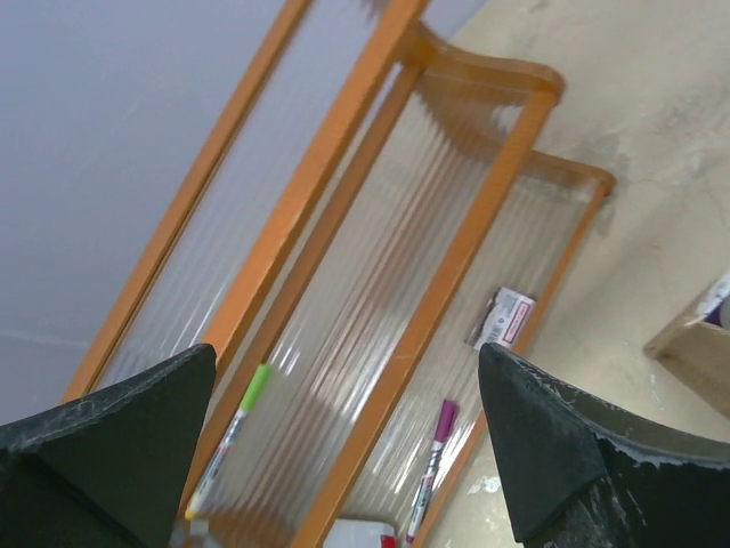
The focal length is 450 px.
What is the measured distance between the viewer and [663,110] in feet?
1.46

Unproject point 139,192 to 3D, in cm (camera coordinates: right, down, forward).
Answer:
(-26.9, -9.9, 51.2)

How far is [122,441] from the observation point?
9.1cm

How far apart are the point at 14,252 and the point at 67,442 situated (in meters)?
0.53

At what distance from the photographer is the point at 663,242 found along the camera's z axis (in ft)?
1.35

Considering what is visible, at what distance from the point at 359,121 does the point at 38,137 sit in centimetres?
36.6

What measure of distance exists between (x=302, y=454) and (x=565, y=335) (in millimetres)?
282

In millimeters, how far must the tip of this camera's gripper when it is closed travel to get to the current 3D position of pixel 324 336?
315

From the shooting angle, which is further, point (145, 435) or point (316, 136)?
point (316, 136)

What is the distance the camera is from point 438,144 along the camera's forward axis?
1.591 feet

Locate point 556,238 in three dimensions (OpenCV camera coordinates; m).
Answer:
(0.192, -0.041, 0.458)

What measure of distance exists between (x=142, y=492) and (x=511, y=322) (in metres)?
0.38

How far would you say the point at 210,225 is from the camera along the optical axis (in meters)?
0.27

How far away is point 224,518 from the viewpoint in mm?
374

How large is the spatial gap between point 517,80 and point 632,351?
0.848 ft

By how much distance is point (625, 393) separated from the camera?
393 millimetres

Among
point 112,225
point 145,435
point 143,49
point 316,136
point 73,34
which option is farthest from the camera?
point 112,225

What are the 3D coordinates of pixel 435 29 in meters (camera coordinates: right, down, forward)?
(0.084, -0.325, 0.576)

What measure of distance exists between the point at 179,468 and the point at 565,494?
96 millimetres

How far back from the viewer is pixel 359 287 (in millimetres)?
494

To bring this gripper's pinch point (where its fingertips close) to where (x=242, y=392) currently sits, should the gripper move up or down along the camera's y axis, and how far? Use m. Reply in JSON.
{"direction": "down", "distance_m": 0.073}

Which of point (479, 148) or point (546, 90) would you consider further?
point (479, 148)

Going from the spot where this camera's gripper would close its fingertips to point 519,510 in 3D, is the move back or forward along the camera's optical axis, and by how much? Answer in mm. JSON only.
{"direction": "back", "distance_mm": 39}

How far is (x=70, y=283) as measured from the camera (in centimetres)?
54.3

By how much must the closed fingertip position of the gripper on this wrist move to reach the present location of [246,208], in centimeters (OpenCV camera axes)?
(-6.7, -6.7, 12.3)

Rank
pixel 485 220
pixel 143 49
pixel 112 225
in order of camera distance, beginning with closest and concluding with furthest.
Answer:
1. pixel 485 220
2. pixel 143 49
3. pixel 112 225
